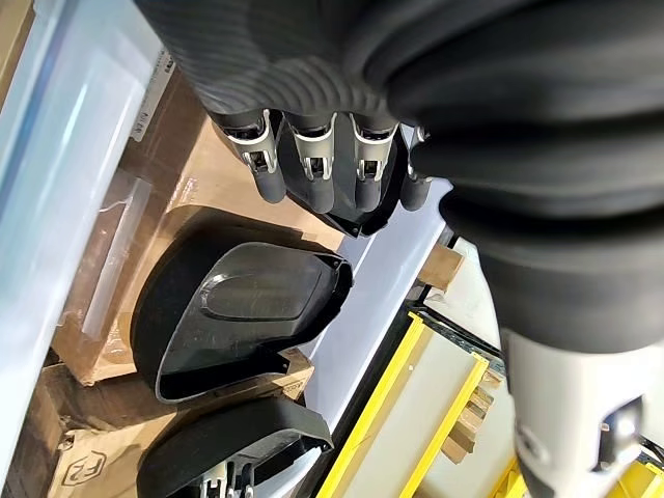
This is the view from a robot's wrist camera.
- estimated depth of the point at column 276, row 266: 14.4 inches
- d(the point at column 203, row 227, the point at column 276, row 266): 3.7 inches
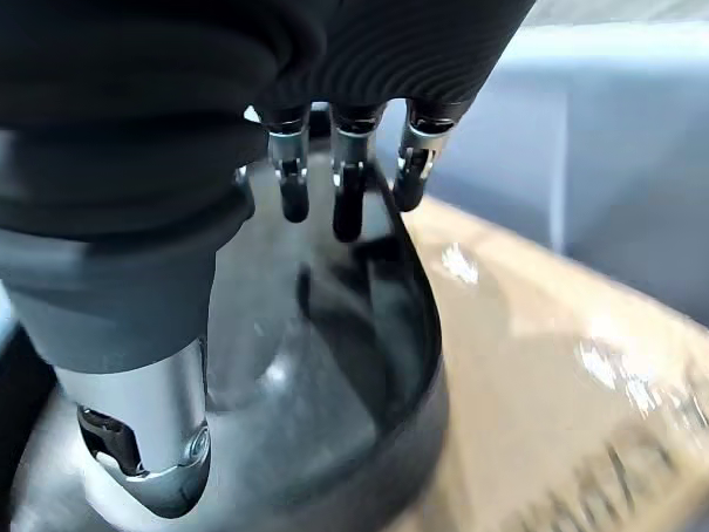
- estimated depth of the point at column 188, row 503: 3.5 inches
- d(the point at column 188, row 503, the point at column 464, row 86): 4.8 inches
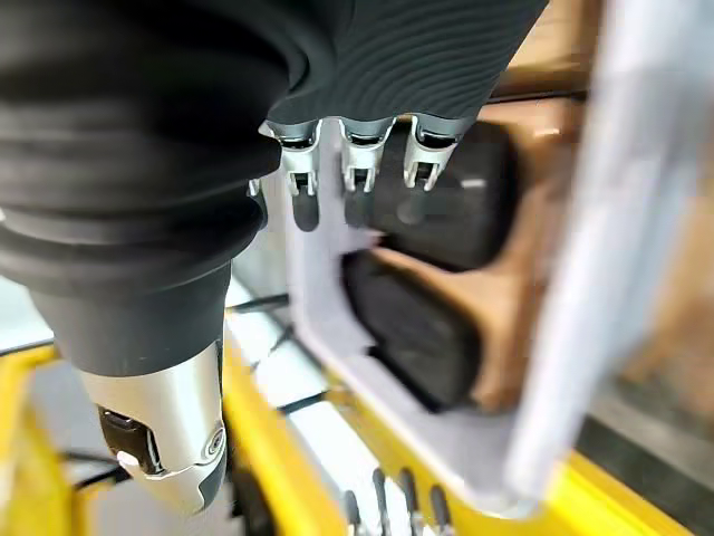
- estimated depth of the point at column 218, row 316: 2.9 inches
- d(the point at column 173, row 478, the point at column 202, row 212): 2.7 inches
